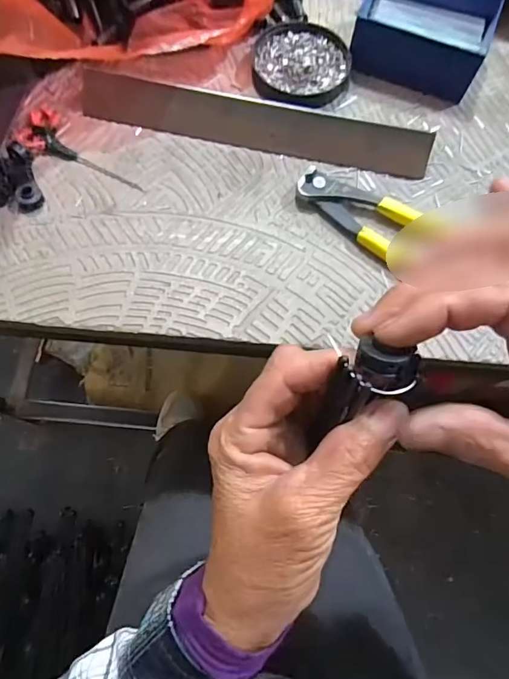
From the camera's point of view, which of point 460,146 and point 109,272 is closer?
point 109,272

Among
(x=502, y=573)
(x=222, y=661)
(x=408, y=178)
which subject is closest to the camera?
(x=222, y=661)

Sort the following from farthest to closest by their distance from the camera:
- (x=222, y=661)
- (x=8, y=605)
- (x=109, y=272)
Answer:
(x=8, y=605), (x=109, y=272), (x=222, y=661)

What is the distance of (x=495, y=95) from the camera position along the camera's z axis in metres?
0.415

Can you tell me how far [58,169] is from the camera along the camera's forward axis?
0.362m

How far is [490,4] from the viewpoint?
392mm

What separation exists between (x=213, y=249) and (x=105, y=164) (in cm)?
11.7

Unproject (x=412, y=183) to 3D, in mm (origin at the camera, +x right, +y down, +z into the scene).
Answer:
(129, -127, 374)

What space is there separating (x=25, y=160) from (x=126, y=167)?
0.074 metres

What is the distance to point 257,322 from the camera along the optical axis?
32.3 centimetres

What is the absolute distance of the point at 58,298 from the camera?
32.4 cm

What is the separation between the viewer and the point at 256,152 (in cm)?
37.9

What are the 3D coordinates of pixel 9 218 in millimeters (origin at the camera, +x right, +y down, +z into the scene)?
(-184, -91, 345)

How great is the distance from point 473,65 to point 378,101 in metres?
0.078

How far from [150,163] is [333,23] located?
0.775ft

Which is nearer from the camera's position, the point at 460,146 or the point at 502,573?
the point at 460,146

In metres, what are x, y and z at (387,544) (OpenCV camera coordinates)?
(0.317, 0.489, 1.093)

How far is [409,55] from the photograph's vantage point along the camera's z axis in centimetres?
39.4

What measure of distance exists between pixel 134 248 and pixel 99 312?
0.056 m

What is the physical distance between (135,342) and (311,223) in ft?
0.527

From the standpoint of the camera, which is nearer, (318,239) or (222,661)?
(222,661)

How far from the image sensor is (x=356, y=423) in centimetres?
17.5

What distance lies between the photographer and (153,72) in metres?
0.397
